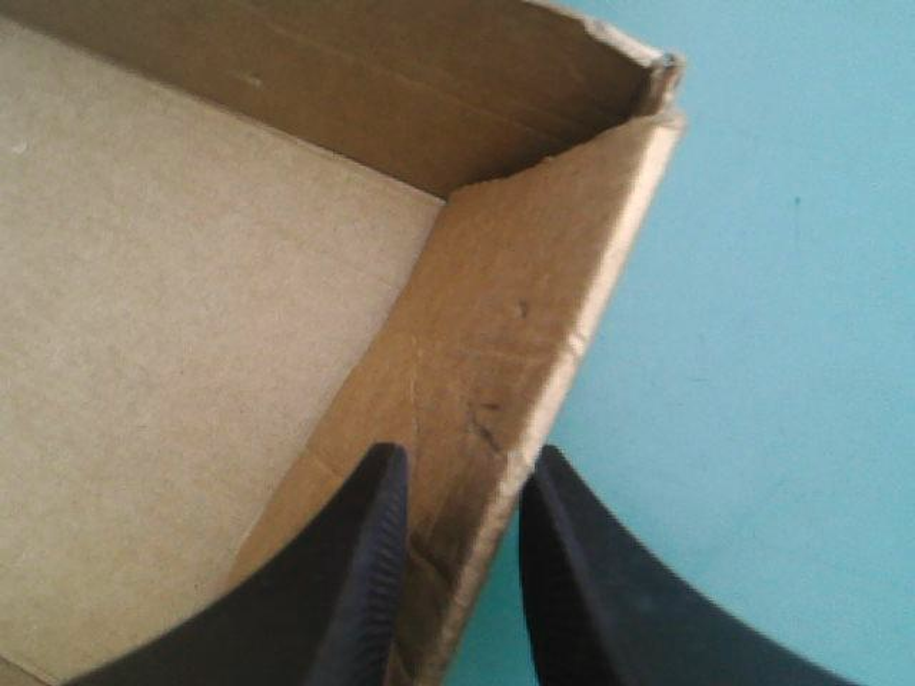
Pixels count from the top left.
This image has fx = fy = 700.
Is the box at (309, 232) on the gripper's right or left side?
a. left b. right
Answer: a
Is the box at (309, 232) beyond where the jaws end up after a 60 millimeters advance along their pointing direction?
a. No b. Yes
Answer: b
